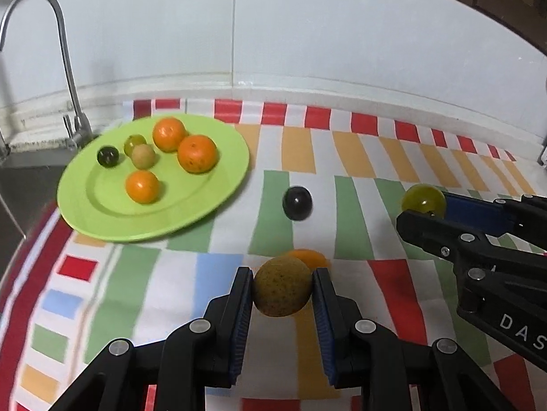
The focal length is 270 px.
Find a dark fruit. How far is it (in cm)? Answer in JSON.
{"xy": [296, 199], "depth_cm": 23.4}
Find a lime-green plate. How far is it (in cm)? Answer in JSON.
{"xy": [96, 206], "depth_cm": 22.3}
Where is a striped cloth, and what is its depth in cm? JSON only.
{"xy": [79, 292], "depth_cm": 16.6}
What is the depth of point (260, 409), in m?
0.13
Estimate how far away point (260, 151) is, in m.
0.32
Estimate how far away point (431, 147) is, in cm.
38.1
